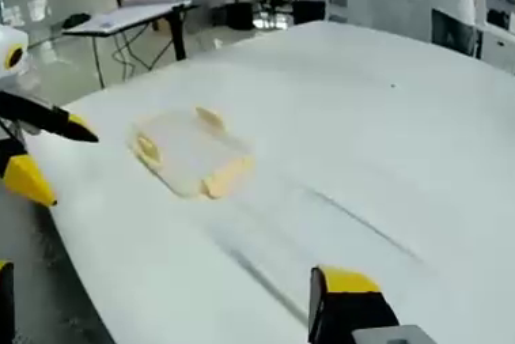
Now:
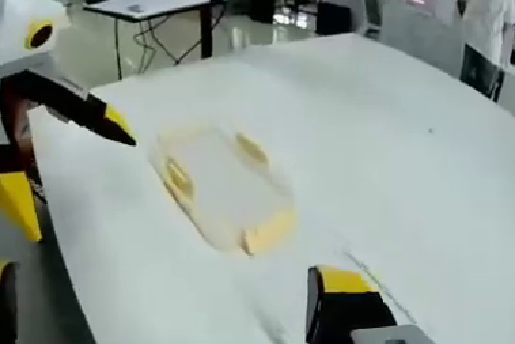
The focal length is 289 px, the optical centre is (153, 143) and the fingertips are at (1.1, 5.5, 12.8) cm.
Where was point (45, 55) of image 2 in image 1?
[16, 76]
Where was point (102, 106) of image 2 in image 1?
[65, 114]
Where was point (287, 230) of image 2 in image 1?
[246, 176]
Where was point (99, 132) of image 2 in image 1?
[66, 135]
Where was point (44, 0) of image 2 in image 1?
[19, 32]
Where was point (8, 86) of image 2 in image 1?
out of view
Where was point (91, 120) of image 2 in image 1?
[59, 126]
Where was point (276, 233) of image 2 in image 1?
[234, 179]
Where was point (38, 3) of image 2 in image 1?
[14, 33]
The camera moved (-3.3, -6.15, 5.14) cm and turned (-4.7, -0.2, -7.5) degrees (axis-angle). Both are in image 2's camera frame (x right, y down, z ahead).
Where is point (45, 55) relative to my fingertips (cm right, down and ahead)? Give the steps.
Same point in image 1: (16, 76)
Lens distortion: too large to triangulate
Estimated depth ≈ 23.2 cm
Right of the camera ≈ -9.5 cm
Down from the camera ≈ -7.7 cm
From the fingertips = (right, down, depth) − fingertips = (-9.5, -7.7, 23.2) − (1.1, 5.5, 12.8) = (-10.6, -13.2, 10.4) cm
Would the fingertips close on that exact spot? no
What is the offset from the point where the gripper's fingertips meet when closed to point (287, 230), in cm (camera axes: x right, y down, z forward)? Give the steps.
Same point in image 1: (246, 176)
Lens distortion: too large to triangulate
Estimated depth ≈ 25.3 cm
Right of the camera ≈ 13.1 cm
Down from the camera ≈ 8.6 cm
From the fingertips = (right, down, depth) − fingertips = (13.1, 8.6, 25.3) − (1.1, 5.5, 12.8) = (12.0, 3.1, 12.5) cm
Would the fingertips close on that exact spot? no
